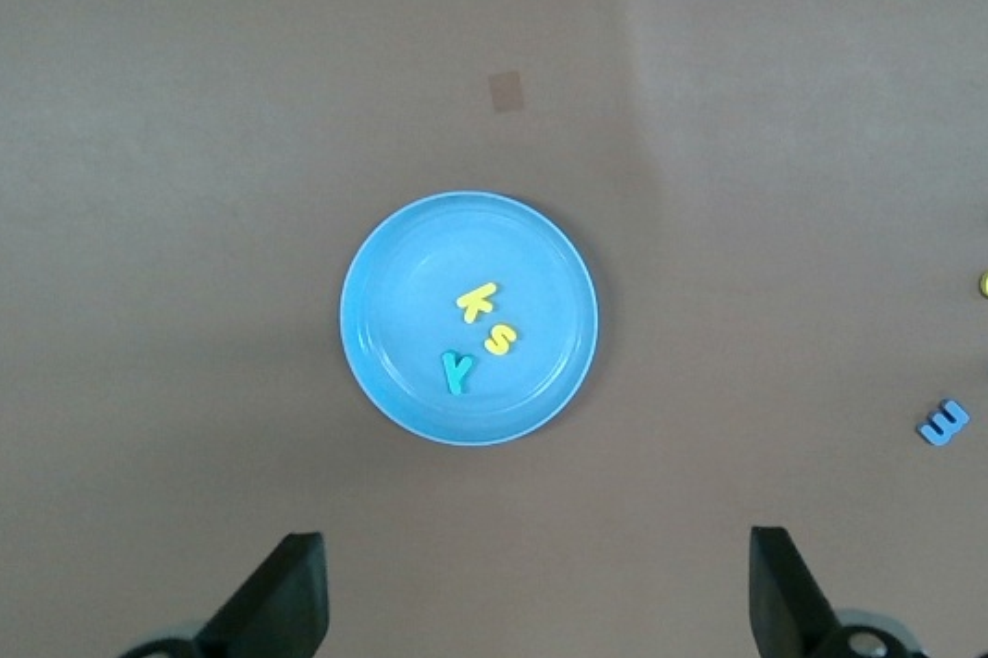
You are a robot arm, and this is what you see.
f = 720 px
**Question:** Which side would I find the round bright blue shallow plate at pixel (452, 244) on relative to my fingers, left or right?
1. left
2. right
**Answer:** 1

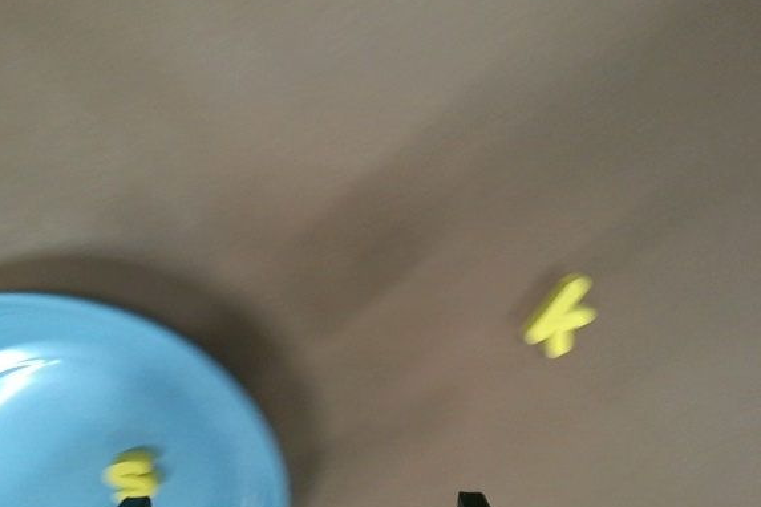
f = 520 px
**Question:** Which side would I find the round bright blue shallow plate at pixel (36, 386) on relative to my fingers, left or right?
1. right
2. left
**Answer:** 2

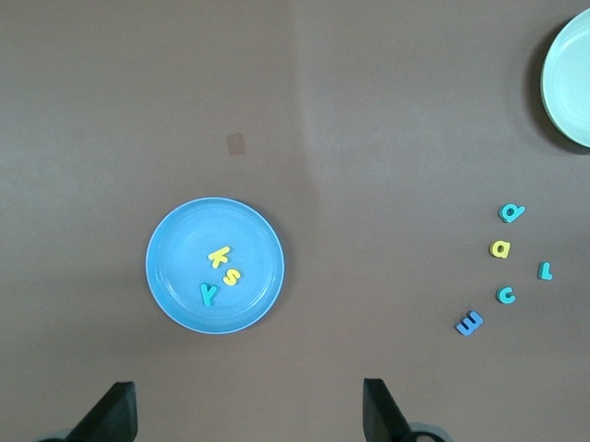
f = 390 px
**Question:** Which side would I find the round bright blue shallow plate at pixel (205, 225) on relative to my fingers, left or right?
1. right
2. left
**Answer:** 2

